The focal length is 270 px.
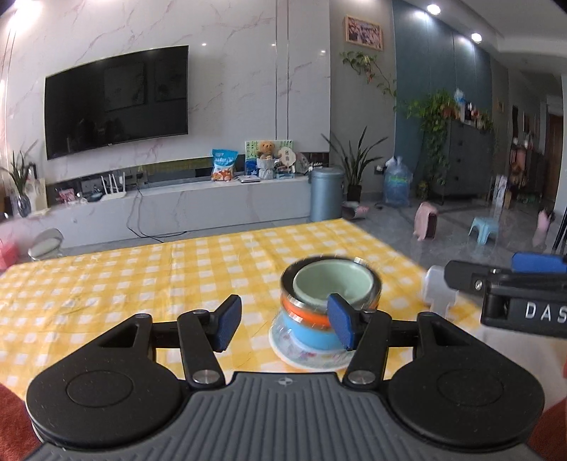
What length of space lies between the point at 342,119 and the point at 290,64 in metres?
0.641

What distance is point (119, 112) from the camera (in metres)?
1.410

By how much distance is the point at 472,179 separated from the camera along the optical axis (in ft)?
7.889

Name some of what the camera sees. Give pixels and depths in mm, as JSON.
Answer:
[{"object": "yellow checked tablecloth", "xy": [142, 277], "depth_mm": 487}, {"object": "white stand", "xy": [438, 287], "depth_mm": 384}]

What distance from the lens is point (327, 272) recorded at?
32.8 centimetres

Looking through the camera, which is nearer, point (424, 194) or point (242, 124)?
point (242, 124)

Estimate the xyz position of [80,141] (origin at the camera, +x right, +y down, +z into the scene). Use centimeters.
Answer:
(-144.9, -68.3, 137.3)

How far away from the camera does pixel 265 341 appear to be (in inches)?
13.52

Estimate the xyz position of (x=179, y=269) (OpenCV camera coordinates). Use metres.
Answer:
(-0.219, 0.066, 0.524)

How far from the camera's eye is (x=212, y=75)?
1.581 meters

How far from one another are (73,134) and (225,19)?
4.533 ft

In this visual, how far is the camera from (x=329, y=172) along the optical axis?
5.618 feet

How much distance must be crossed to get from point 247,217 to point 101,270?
1363 mm

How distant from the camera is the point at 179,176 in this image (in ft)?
5.953

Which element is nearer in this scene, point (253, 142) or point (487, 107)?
point (253, 142)

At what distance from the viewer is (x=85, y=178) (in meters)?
1.544

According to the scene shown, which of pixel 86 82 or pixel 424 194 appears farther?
pixel 424 194

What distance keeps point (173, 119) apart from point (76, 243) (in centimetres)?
112.5
